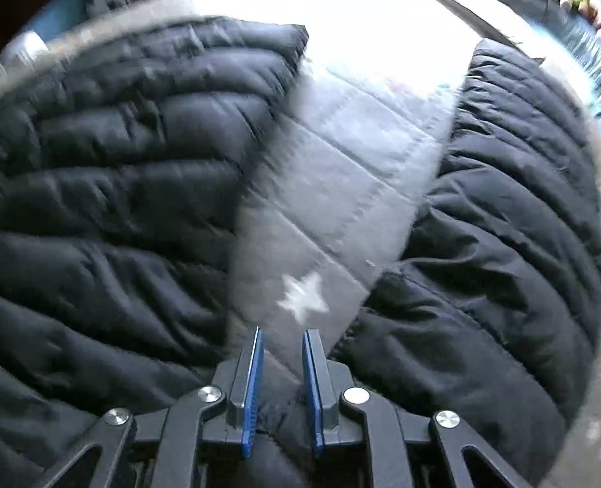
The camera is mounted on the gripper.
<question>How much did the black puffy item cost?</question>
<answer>The photo can't tell us what it cost.</answer>
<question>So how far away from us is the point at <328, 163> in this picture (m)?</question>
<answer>0.162</answer>
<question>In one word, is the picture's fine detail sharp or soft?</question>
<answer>Soft</answer>
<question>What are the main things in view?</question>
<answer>A black puffy garment, a grey quilted cover and gripper jaws</answer>
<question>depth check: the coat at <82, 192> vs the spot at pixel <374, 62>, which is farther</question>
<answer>spot at pixel <374, 62></answer>
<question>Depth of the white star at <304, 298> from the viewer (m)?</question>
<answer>0.137</answer>
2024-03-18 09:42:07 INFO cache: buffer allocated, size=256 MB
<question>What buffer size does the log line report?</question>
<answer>256 MB</answer>
